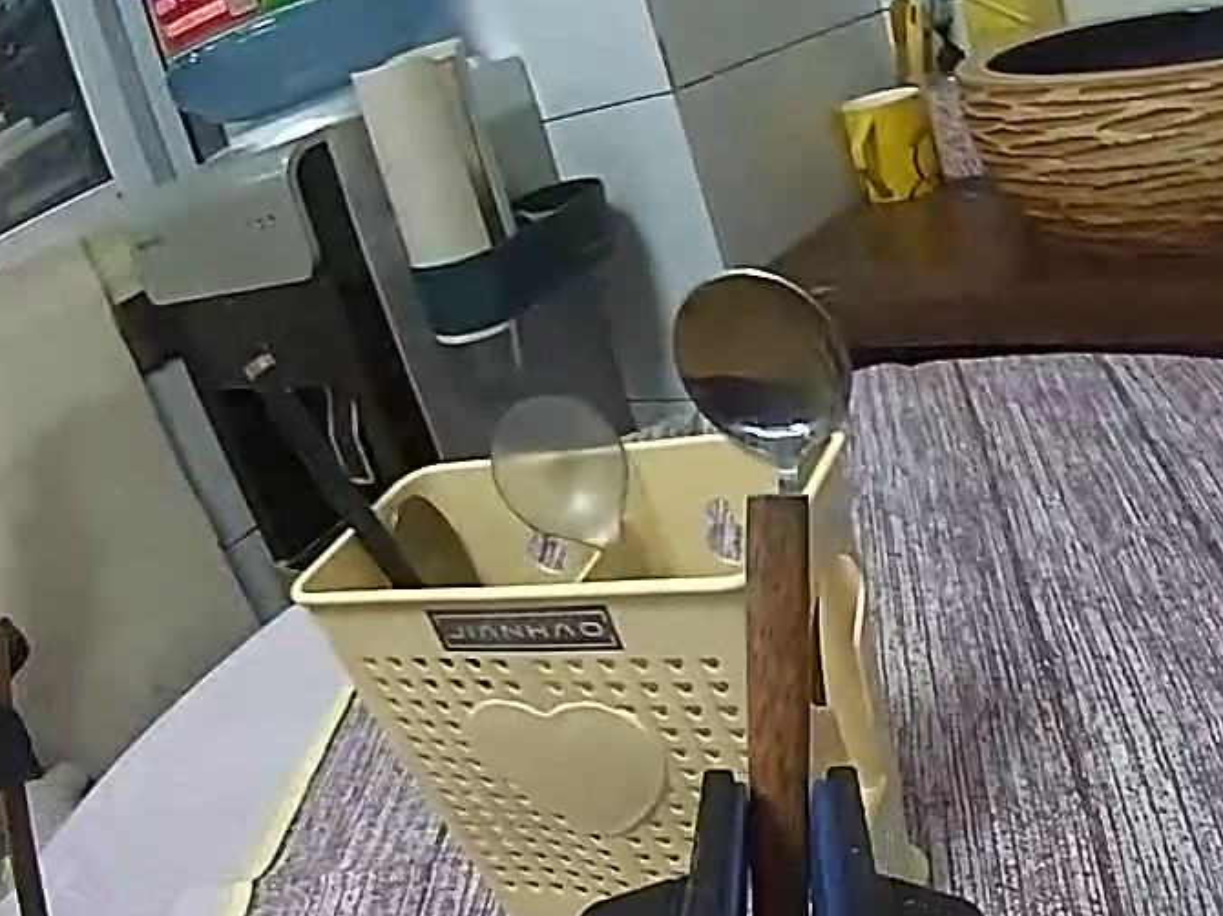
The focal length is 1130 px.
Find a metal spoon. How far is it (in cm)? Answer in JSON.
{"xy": [756, 349], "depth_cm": 26.4}
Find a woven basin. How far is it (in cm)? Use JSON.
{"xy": [1183, 128], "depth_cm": 68.0}
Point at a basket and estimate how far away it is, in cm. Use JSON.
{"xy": [564, 721], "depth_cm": 27.4}
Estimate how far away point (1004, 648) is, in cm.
43.2
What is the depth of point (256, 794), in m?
0.474
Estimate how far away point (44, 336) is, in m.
0.908
